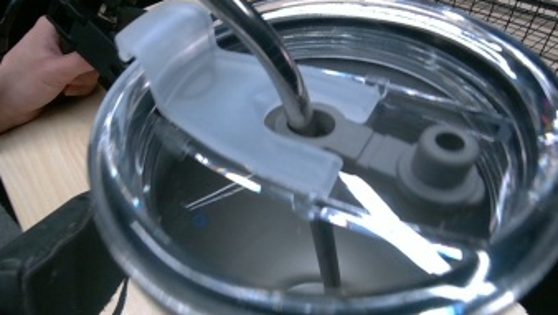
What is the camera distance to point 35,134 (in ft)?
1.115

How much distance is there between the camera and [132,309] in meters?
0.216

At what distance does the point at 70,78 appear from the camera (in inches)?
12.60

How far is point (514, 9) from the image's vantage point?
1.447 ft

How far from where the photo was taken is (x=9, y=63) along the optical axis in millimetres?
313

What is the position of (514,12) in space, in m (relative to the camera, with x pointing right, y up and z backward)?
(0.284, 0.175, -0.439)

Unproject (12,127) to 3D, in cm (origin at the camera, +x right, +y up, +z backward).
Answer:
(-26.1, 2.9, -34.7)

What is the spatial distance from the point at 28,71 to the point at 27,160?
0.257ft

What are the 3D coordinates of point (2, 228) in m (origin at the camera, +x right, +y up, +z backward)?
(-0.875, -0.225, -1.110)

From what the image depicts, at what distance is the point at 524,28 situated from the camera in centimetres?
41.4

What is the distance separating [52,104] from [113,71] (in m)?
0.114

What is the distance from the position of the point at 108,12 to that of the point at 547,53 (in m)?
0.434

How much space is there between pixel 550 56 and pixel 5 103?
53.1cm

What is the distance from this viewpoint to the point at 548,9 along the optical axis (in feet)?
1.429

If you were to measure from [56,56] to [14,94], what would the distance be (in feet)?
0.171

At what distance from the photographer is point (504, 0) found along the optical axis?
1.506 ft

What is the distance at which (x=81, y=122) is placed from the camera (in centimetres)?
34.6
